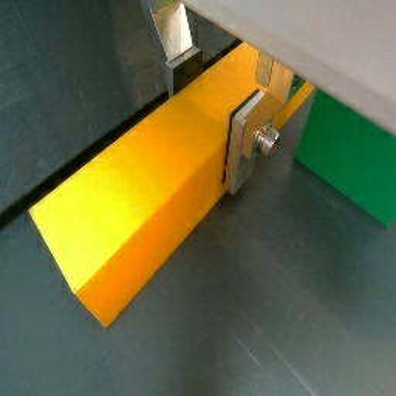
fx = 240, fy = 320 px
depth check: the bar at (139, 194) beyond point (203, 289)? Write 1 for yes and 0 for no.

0

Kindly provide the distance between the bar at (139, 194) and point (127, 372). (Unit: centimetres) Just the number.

5.8

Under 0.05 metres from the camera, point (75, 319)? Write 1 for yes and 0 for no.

0

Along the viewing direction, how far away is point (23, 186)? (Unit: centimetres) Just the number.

13.9

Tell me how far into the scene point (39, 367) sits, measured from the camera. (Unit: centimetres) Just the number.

10.5

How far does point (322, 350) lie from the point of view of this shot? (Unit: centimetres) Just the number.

10.6

